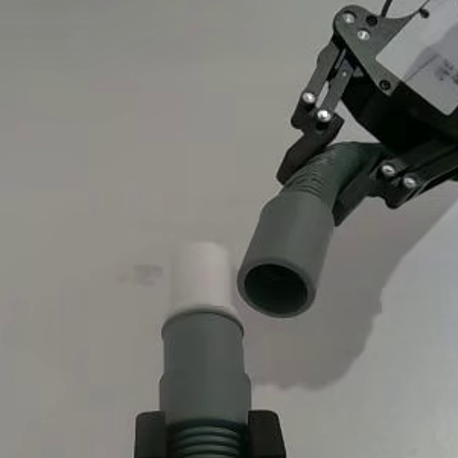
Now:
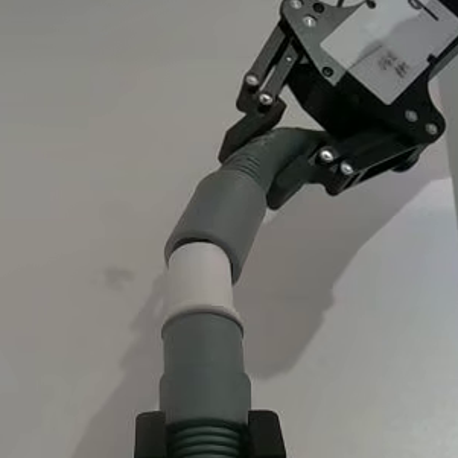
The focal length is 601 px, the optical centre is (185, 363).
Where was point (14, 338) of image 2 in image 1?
[49, 335]
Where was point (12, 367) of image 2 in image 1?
[47, 363]
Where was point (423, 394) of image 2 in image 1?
[446, 387]
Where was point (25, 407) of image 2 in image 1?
[59, 401]
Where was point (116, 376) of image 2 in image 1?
[146, 371]
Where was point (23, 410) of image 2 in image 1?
[58, 404]
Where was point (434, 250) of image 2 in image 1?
out of view
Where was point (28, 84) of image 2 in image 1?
[58, 86]
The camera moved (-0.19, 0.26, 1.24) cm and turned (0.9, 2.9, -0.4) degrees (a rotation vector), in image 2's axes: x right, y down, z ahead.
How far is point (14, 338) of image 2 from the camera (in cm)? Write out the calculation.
In image 1: (49, 335)
Lens distortion: small
With the camera's turn undone = (49, 335) rotated by (-0.9, -2.9, 0.4) degrees = (17, 343)
Parallax in y = 343 − 338 = 5 px, too small to triangulate
Estimated depth ≈ 33.9 cm
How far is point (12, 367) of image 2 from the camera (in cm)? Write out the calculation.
In image 1: (47, 363)
Lens distortion: small
With the camera's turn undone = (47, 363) rotated by (-0.9, -2.9, 0.4) degrees = (15, 371)
Parallax in y = 371 − 367 = 4 px, too small to triangulate
Estimated depth ≈ 32.6 cm
